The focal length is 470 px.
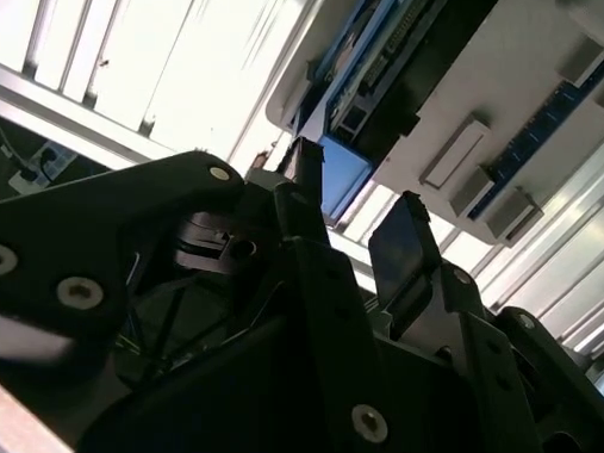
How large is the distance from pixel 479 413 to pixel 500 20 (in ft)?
0.879

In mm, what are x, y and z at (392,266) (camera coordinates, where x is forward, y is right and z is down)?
(145, 28, 12)

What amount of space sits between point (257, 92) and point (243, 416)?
274 mm

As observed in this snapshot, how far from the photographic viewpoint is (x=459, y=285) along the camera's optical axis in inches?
4.66

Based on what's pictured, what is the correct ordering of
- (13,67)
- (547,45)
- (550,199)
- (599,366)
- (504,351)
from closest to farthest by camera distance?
(504,351), (547,45), (13,67), (550,199), (599,366)

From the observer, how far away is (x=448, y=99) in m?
0.303

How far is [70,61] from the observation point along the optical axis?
0.311 metres

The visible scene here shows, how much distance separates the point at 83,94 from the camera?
32.2 cm

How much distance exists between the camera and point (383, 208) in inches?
14.12

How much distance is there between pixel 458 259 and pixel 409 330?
0.277m

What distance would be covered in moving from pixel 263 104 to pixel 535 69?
0.178m

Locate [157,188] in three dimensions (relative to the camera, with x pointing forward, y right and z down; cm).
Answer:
(9.8, -2.9, -0.8)

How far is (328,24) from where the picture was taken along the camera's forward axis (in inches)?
11.32

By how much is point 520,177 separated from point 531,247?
0.072m

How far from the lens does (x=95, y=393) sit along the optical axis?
0.228 feet

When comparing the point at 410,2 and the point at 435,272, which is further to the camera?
the point at 410,2

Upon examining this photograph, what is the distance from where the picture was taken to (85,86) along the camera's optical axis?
1.046 ft

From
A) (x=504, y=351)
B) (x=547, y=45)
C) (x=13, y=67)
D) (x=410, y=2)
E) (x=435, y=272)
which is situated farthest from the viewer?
(x=13, y=67)

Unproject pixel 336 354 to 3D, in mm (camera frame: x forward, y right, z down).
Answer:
(75, 6, 20)

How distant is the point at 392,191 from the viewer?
344mm

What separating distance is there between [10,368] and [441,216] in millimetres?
319

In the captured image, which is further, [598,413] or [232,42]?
[232,42]

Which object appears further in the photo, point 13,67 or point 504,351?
point 13,67
